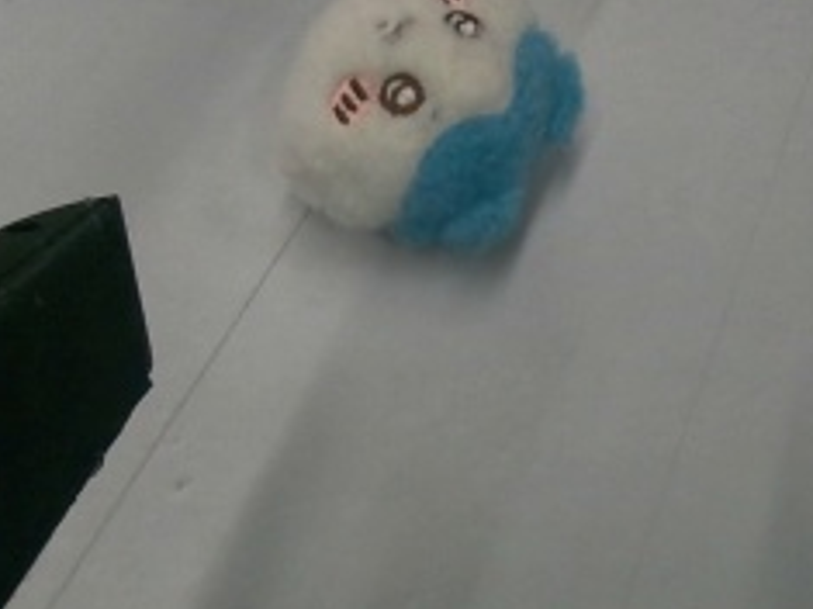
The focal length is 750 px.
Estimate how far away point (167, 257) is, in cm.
15.6
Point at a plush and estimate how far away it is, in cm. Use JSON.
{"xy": [434, 98], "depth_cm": 13.8}
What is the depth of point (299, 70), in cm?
14.1
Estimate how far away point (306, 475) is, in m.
0.141
